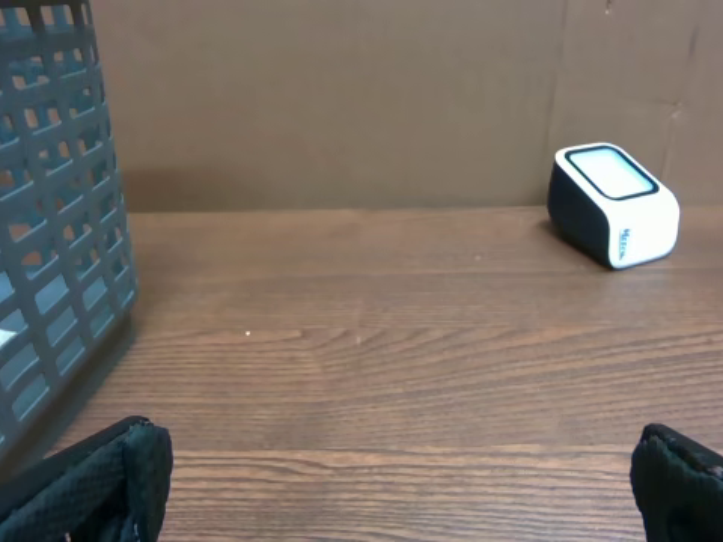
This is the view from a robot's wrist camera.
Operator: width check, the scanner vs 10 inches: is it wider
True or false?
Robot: false
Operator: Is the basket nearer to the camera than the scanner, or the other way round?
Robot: the basket
